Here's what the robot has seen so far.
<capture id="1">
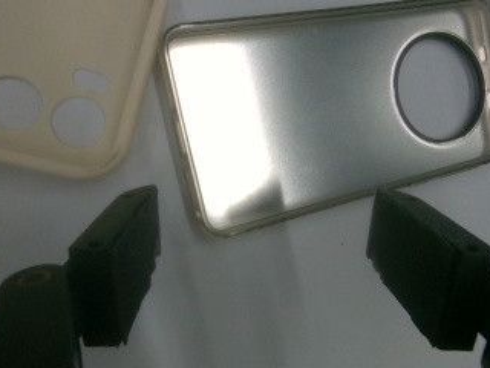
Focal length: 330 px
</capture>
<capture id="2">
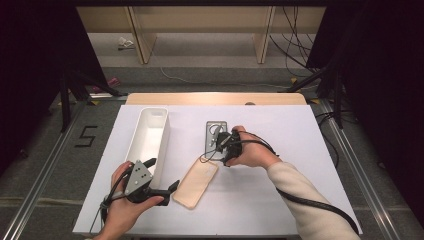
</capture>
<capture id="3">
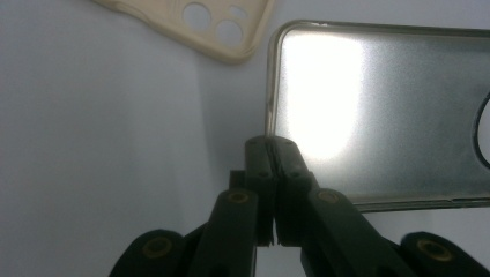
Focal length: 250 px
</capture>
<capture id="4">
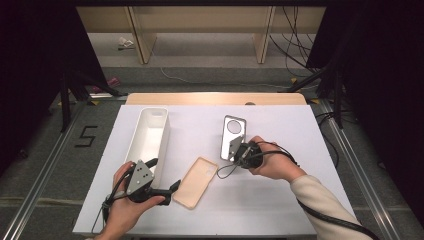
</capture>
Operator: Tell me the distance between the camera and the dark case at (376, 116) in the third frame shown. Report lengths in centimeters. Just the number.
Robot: 10.7
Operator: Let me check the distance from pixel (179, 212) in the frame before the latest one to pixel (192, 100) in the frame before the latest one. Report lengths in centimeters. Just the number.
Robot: 6.4
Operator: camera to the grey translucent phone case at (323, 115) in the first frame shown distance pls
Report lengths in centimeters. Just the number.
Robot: 14.3
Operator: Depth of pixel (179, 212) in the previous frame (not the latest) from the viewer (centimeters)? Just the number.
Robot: 14.0
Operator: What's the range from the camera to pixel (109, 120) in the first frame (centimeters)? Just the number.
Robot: 11.3
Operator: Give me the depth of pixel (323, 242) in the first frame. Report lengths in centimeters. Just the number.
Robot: 14.5
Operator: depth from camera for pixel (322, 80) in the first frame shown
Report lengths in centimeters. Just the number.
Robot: 14.2
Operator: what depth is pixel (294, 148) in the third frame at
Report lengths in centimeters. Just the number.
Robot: 9.5
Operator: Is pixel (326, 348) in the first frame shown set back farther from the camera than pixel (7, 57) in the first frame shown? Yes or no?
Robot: Yes
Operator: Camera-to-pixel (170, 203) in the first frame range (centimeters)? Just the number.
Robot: 12.2
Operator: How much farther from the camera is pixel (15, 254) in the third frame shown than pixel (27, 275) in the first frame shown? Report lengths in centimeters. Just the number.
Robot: 5.7
